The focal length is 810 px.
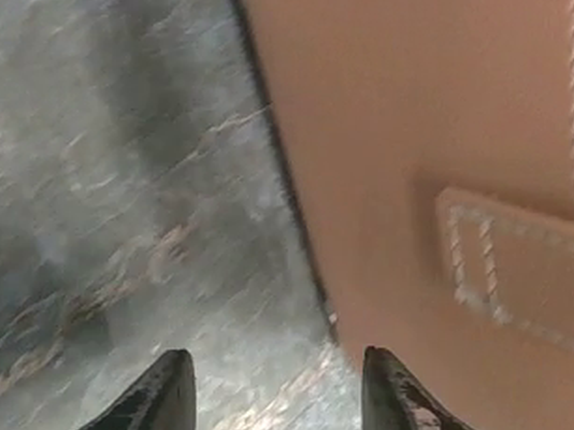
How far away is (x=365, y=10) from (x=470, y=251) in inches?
1.60

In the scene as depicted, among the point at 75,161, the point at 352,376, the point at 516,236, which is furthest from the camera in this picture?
the point at 352,376

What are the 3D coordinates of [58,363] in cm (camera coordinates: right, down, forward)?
(-4.1, 2.7, 14.3)

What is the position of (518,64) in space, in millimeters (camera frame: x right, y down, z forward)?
(30, -20, 108)

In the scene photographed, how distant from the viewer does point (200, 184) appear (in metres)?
0.157

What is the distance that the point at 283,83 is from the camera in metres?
0.156

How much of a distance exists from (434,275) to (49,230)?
67mm

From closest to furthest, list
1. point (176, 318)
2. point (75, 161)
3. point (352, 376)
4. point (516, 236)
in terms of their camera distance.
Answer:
1. point (516, 236)
2. point (75, 161)
3. point (176, 318)
4. point (352, 376)

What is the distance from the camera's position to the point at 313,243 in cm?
17.9

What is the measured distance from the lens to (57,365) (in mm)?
143

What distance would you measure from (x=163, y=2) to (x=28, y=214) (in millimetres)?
44

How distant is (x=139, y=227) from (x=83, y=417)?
37 millimetres

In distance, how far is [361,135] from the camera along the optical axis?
0.470ft

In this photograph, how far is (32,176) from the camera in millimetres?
133

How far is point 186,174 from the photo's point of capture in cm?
15.4

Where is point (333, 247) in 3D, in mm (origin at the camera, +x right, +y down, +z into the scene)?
(10, 7, 172)

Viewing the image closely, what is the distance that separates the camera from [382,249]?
0.511 ft

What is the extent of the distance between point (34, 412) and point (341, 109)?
3.01 inches

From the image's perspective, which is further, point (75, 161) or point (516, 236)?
point (75, 161)

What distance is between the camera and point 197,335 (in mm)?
164

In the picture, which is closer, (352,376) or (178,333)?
(178,333)

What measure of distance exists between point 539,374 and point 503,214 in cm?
3.3

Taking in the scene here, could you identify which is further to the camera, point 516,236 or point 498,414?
point 498,414
